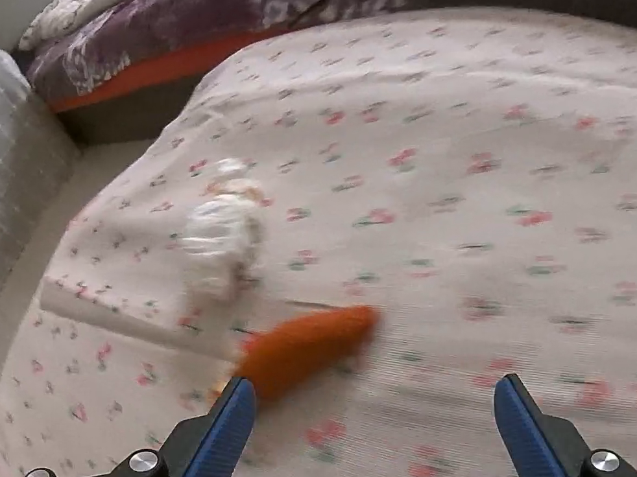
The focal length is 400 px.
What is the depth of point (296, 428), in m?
0.159
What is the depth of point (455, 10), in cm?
30.9
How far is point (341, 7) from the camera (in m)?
0.390
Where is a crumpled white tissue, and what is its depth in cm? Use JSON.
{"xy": [218, 245], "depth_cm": 18.3}
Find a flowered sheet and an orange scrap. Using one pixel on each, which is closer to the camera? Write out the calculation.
Flowered sheet: pixel (506, 220), depth ≈ 18.3 cm
Orange scrap: pixel (311, 349), depth ≈ 16.0 cm
Depths: 16.0 < 18.3
Answer: orange scrap
